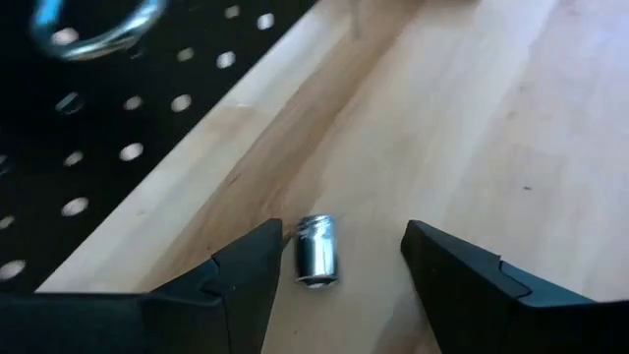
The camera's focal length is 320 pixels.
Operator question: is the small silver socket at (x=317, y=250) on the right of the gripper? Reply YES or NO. NO
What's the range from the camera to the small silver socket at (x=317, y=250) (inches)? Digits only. 4.1
